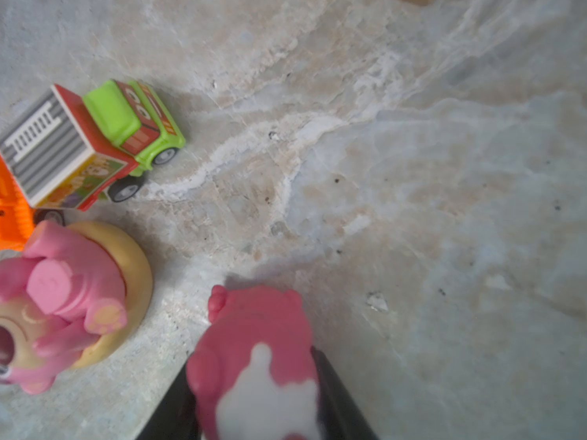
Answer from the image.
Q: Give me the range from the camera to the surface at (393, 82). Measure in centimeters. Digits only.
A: 10.7
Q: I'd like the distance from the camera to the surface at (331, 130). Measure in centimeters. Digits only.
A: 10.9
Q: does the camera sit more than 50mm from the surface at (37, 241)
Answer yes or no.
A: yes
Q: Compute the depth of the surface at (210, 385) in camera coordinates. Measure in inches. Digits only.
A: 2.5
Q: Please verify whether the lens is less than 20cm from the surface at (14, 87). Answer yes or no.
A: yes
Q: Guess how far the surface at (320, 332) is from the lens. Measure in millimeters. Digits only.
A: 112
